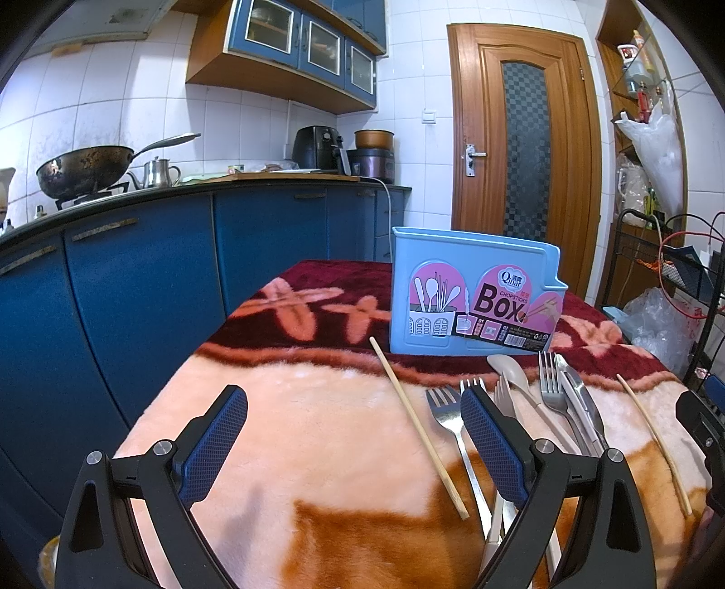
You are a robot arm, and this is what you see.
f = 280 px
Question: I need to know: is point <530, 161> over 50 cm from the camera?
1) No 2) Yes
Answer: 2) Yes

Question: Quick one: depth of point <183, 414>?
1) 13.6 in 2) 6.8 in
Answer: 2) 6.8 in

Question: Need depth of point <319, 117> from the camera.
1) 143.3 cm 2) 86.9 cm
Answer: 1) 143.3 cm

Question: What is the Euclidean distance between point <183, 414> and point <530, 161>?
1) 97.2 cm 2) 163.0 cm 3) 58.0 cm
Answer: 2) 163.0 cm

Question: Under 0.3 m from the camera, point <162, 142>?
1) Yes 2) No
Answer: 2) No

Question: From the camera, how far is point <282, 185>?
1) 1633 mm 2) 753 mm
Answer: 2) 753 mm

